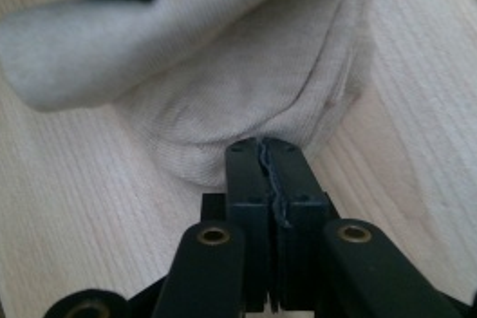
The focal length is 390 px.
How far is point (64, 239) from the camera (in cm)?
12.0
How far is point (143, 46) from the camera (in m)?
0.078
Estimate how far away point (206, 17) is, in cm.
7.6
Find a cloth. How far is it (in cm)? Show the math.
Position in the image: (226, 62)
Edge pixels: (0, 56), (367, 56)
Apparent size = 367 - 0 = 367 px
Actual size: about 9.6 cm
Depth = focal length * actual size / apparent size = 390 * 9.6 / 367 = 10.2 cm
